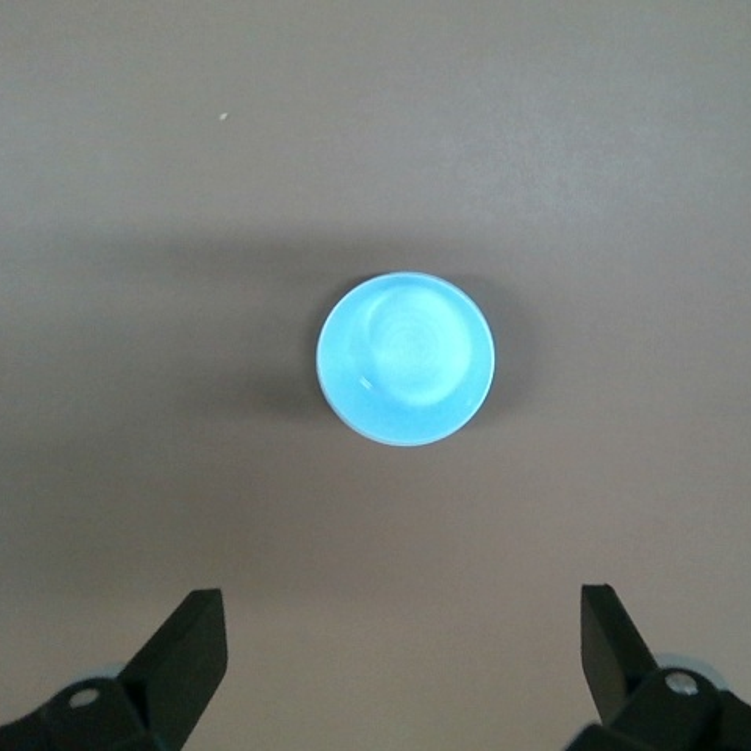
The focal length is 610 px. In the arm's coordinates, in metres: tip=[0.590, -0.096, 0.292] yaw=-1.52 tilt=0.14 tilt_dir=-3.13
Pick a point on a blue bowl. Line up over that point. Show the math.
Blue bowl: at (406, 351)
Spot straight below the gripper: (426, 353)
Error right in the picture ≈ -0.015 m
Error up in the picture ≈ 0.003 m
Picture right, in the arm's axes = (cos(yaw), sin(yaw)) = (cos(-1.52), sin(-1.52)) = (0.051, -0.999)
Picture up, in the arm's axes = (-sin(yaw), cos(yaw)) = (0.999, 0.051)
Move = error right * picture right + error up * picture up = -0.015 * (0.051, -0.999) + 0.003 * (0.999, 0.051) = (0.002, 0.015) m
Target = tip + move = (0.590, -0.096) + (0.002, 0.015) = (0.592, -0.081) m
Length of the move = sqrt(0.002^2 + 0.015^2) = 0.015 m
Lined up already (within 0.02 m)? 0.015 < 0.02, so yes
